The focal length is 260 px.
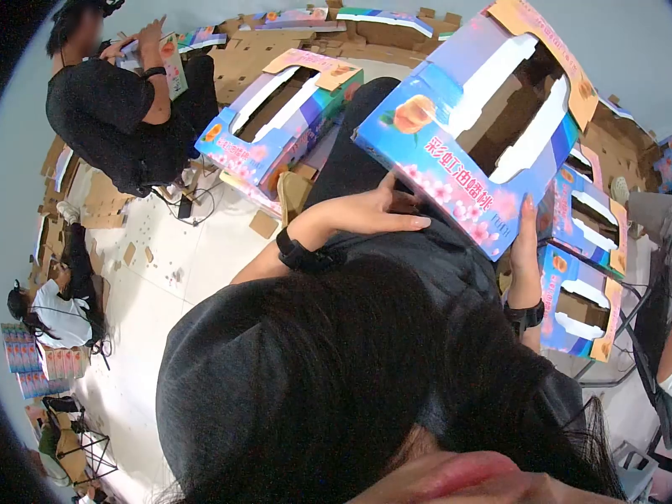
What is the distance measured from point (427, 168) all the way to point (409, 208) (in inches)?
4.86

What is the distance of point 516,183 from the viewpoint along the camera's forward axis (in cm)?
26.8

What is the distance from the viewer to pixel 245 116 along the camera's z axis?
538mm

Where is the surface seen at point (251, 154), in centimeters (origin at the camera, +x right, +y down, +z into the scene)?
(-18.6, -20.8, 50.5)

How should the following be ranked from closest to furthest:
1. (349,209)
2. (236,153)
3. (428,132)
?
1. (428,132)
2. (349,209)
3. (236,153)

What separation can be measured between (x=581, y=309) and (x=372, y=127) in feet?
3.535

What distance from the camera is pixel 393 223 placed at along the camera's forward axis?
0.286 m

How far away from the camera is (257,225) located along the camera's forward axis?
988 mm

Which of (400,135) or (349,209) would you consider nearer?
(400,135)

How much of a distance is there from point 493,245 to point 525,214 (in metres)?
0.064

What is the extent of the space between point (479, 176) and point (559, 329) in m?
0.508

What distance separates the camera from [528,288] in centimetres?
28.9

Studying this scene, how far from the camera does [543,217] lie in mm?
539

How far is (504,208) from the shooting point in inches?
10.99

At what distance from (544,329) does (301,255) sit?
590 millimetres

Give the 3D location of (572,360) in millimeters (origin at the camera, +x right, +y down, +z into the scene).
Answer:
(1075, 519, 728)

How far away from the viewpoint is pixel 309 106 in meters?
0.514

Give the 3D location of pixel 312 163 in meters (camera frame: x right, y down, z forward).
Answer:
(-0.061, -0.217, 0.606)

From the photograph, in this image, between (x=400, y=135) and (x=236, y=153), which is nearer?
(x=400, y=135)

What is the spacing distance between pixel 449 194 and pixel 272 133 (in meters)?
0.404

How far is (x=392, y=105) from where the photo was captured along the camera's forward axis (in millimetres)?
243

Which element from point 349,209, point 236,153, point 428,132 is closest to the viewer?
point 428,132
